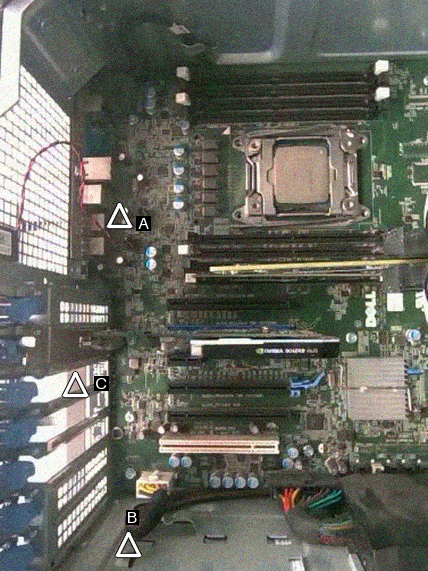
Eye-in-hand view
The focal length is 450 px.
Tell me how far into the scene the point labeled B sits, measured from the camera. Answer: About 26.4 centimetres.
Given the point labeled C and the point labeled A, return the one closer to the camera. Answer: The point labeled C.
